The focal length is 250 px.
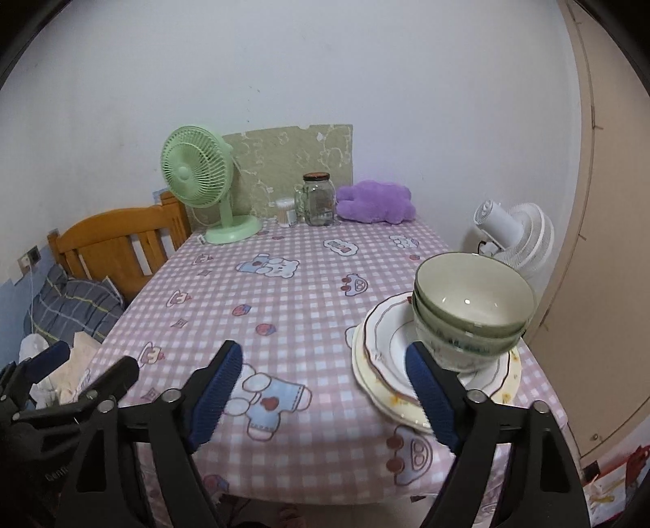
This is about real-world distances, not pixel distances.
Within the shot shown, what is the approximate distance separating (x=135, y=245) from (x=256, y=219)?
549mm

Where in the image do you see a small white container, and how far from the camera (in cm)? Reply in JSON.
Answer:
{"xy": [286, 211], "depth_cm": 65.4}

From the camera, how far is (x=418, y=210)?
0.765 meters

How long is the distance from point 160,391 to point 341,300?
307 millimetres

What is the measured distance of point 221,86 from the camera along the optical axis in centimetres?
52.7

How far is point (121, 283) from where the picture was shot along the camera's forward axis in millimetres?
850

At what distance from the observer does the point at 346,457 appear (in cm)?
19.5

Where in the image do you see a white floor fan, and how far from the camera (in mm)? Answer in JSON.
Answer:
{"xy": [516, 235], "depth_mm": 582}

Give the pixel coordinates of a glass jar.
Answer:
(319, 199)

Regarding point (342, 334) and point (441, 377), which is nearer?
point (441, 377)

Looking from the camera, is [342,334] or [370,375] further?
[342,334]

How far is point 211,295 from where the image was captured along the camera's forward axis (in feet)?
1.408

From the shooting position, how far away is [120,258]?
0.790m

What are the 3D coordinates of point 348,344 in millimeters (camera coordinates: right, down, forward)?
(34, 87, 322)

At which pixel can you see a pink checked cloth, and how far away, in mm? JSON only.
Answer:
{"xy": [284, 293], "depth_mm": 426}

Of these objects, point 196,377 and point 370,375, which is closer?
point 196,377

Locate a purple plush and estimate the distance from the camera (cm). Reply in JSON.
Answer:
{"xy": [375, 200], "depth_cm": 65.2}

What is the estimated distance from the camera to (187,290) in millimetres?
444

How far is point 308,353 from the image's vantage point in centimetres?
31.2

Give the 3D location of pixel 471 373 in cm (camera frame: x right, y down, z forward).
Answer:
(16.6, 10.6, 23.0)

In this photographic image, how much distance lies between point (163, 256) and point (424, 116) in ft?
3.327

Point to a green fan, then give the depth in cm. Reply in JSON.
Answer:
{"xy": [202, 182], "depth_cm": 49.3}

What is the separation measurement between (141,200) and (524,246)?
1260mm
